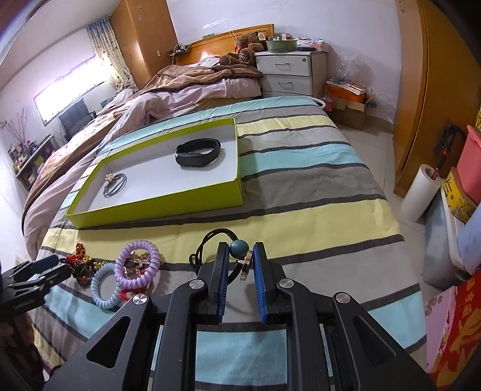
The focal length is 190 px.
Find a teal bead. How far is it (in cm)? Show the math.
Pixel: (239, 247)
Edge pixels: (239, 239), (239, 259)
Apparent size = 259 - 239 = 20 px
Real size: about 1.3 cm
Depth = focal length * real size / apparent size = 190 * 1.3 / 20 = 12.3 cm
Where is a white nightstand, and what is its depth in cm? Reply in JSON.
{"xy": [291, 72], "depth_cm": 93.9}
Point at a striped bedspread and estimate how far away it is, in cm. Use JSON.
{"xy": [321, 216], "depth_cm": 15.9}
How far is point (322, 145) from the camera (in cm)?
22.7
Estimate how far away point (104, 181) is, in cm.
29.2
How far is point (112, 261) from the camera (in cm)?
16.9
